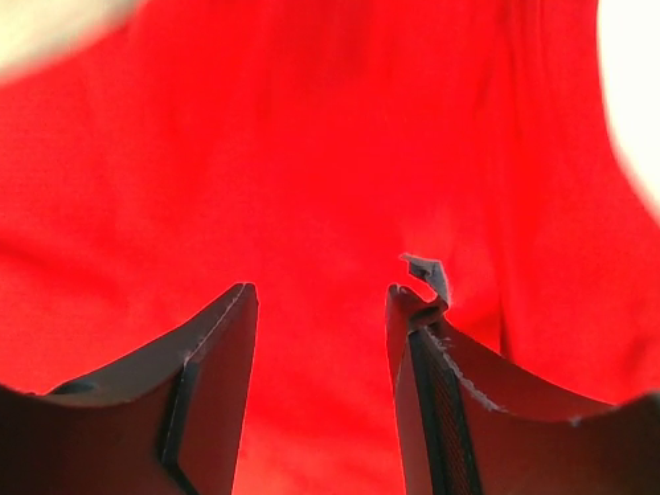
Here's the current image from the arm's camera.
- the red fabric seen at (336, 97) ahead of fingertips along the approach axis (cm): 8.4
- gripper lateral delta to the red fabric (cm; count right as positive): 0.5
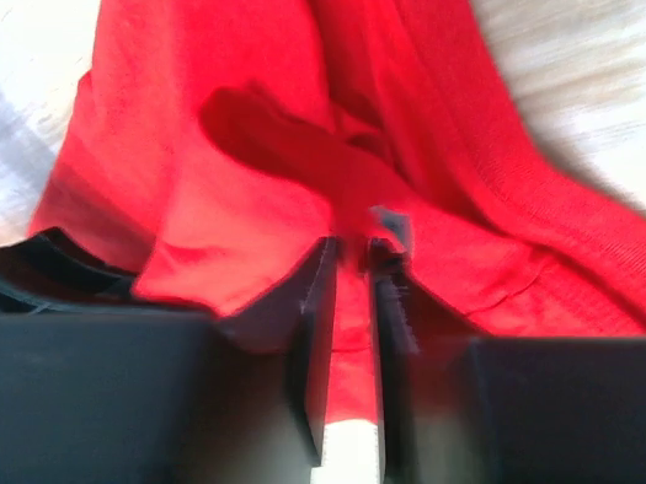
- the red cloth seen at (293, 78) ahead of fingertips along the approach axis (cm): 4.0
- gripper lateral delta to the red cloth (cm; use signs: + is right): -1.8
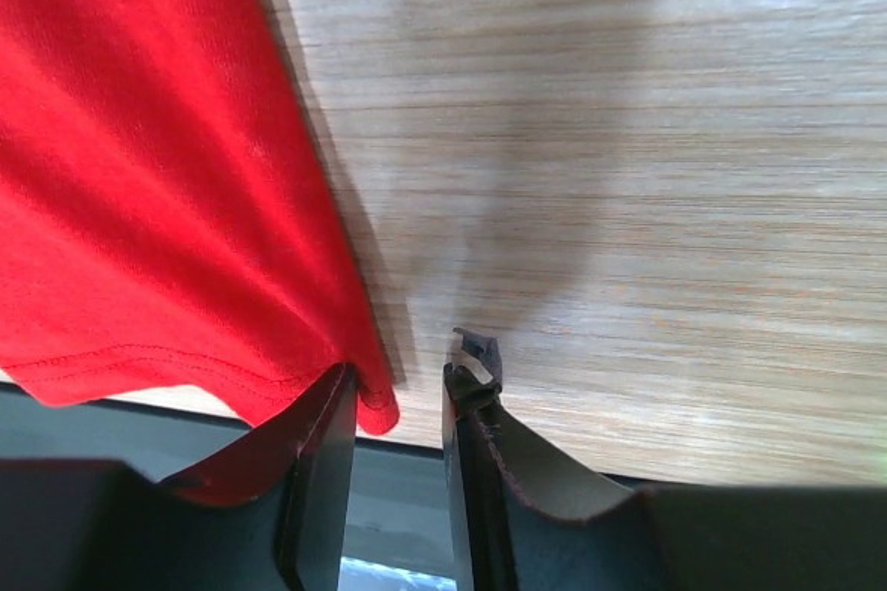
- the red cloth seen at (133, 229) ahead of fingertips along the approach axis (cm): 1.5
- gripper lateral delta to the red cloth (cm; count right as positive): -5.9
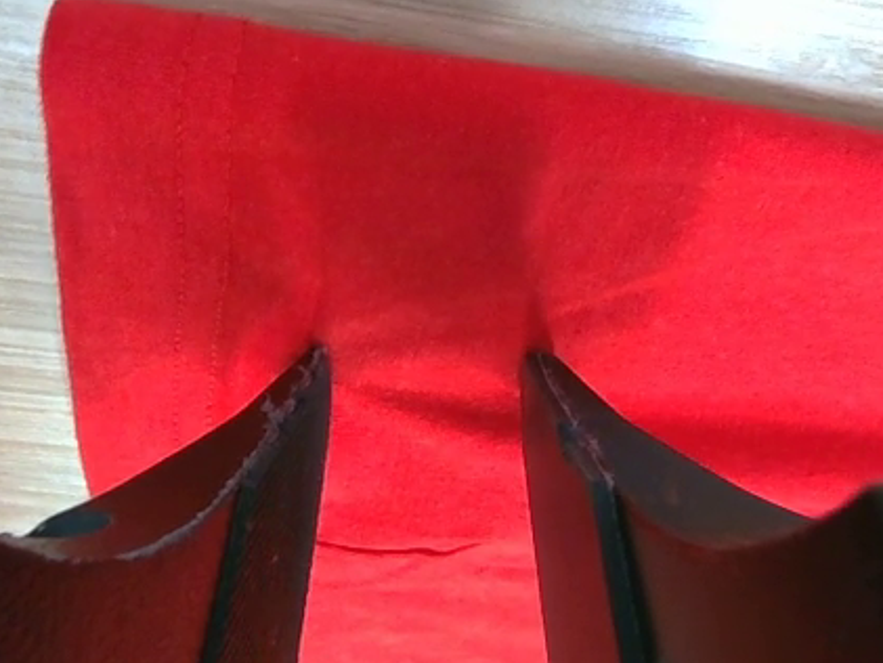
- gripper lateral delta to the red fabric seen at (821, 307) (cm; count right as positive): 6.8
